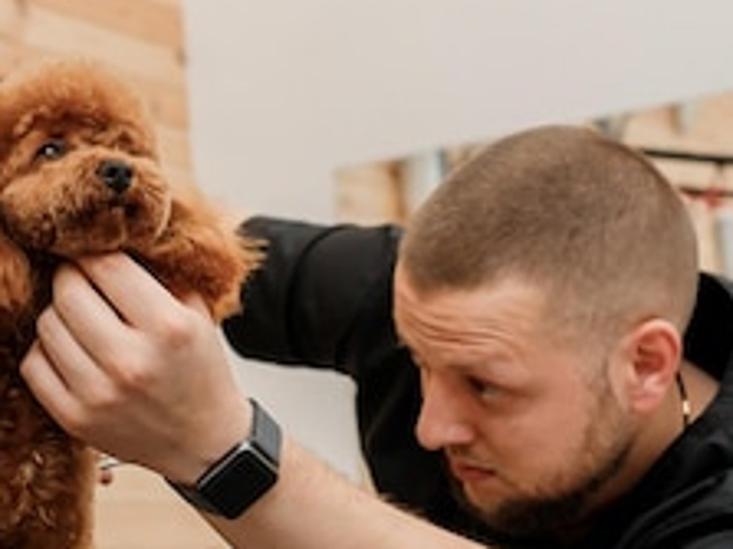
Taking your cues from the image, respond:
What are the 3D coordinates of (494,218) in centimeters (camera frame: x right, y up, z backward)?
(10, 4, -138)

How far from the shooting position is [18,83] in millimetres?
1002

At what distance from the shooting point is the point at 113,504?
339 centimetres

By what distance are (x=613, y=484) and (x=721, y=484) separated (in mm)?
116

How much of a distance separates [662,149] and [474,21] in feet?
1.71

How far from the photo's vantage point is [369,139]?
3.60 m

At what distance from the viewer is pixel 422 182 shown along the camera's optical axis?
3.52 meters

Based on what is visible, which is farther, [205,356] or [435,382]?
[435,382]

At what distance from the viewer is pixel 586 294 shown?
138cm

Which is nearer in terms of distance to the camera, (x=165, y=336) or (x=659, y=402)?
(x=165, y=336)

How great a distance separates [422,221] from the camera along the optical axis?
1.43 m

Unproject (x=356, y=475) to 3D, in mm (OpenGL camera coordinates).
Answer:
(-21, -403, -3516)

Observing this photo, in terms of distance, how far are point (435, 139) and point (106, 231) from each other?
2.60 metres

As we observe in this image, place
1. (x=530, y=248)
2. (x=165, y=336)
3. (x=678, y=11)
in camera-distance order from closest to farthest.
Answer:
(x=165, y=336) → (x=530, y=248) → (x=678, y=11)

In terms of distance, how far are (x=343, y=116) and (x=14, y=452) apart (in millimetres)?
2659

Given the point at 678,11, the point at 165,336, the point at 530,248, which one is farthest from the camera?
the point at 678,11

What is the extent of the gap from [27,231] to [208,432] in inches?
5.9

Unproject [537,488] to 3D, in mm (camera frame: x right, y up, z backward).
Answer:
(133, -168, -1393)

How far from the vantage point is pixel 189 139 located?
12.8 feet

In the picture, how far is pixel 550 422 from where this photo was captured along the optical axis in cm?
136

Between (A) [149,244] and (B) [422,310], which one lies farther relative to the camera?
(B) [422,310]

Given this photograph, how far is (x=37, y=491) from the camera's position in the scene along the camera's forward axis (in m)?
1.05

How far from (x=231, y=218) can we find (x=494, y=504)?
46 centimetres
